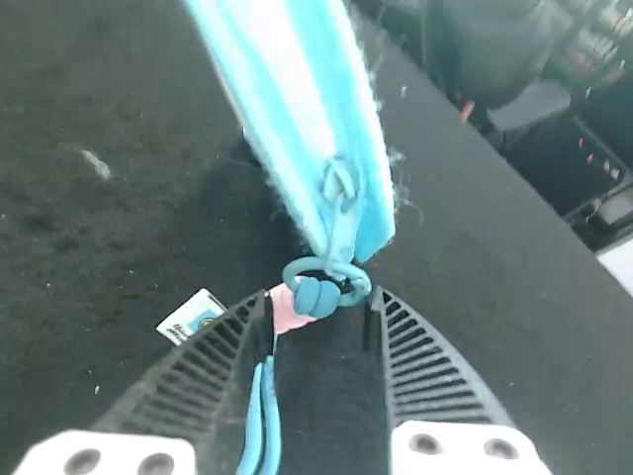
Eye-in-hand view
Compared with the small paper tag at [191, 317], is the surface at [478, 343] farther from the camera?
Yes.
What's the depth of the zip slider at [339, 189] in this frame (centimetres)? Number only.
12.3
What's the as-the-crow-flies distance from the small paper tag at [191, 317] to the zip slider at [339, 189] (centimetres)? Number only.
13.9
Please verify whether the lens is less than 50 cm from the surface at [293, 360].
Yes.
